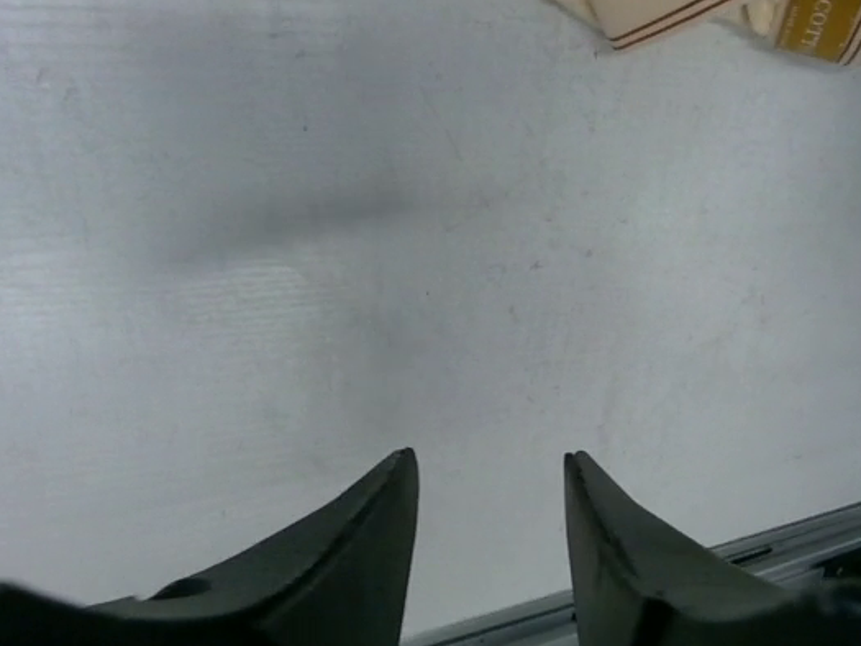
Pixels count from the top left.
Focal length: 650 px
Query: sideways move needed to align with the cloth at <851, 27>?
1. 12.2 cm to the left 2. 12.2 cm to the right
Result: 2. 12.2 cm to the right
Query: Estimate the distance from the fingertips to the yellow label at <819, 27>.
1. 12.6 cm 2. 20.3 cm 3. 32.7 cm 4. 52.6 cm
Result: 2. 20.3 cm
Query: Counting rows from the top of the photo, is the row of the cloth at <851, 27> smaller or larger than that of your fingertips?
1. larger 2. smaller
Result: 2. smaller
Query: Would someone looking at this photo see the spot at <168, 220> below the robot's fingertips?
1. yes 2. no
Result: 2. no
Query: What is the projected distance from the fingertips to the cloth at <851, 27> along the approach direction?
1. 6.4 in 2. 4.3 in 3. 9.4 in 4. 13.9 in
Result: 1. 6.4 in
